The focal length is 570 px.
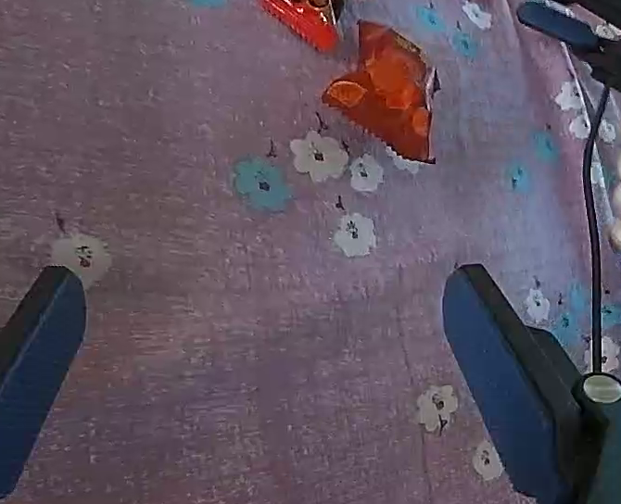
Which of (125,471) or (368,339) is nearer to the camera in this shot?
(125,471)

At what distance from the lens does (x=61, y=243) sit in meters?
0.153

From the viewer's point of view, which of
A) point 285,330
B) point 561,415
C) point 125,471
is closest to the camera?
point 561,415

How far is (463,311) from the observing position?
0.361 feet

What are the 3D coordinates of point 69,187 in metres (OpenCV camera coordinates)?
(-0.072, -0.017, 0.160)

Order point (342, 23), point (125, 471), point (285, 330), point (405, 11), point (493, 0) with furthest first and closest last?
point (493, 0) > point (405, 11) > point (342, 23) > point (285, 330) > point (125, 471)

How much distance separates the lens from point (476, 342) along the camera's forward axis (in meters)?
0.103

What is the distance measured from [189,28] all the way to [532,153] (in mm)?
212

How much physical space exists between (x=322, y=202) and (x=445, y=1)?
19.1 cm

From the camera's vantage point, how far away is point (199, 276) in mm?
175

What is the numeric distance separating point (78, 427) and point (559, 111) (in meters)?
0.336

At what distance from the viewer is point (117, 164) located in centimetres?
17.1

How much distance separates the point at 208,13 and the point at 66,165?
3.71 inches

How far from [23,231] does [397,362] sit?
0.443 feet

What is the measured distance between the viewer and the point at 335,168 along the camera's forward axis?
22.4 centimetres

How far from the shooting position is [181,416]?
15.7cm

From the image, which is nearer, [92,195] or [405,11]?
[92,195]

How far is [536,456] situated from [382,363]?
126 millimetres

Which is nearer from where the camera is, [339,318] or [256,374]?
[256,374]

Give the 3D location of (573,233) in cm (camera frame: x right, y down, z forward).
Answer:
(15.4, -0.4, 31.1)

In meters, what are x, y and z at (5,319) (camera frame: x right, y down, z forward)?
(-0.080, 0.021, 0.137)

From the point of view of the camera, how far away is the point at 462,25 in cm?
32.4

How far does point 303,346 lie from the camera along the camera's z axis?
0.617 ft
